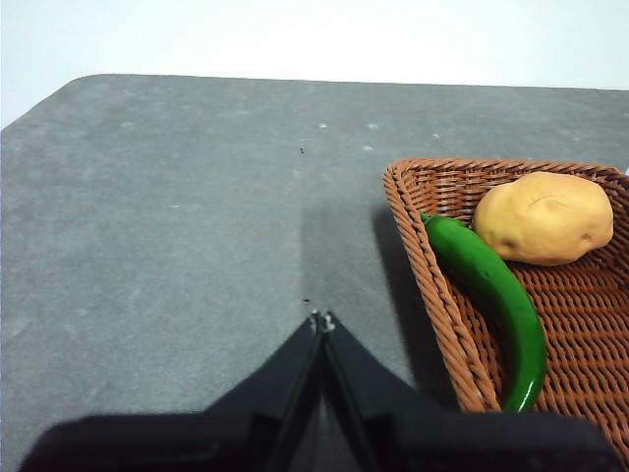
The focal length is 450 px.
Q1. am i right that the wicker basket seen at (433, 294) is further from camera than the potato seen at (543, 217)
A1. no

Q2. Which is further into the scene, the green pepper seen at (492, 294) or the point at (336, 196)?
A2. It would be the point at (336, 196).

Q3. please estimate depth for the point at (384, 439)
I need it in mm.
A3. 61mm, roughly.

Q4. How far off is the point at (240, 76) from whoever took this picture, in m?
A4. Looks like 0.726m.

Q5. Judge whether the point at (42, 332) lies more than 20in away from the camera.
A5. no

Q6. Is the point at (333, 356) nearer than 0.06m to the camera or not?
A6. no

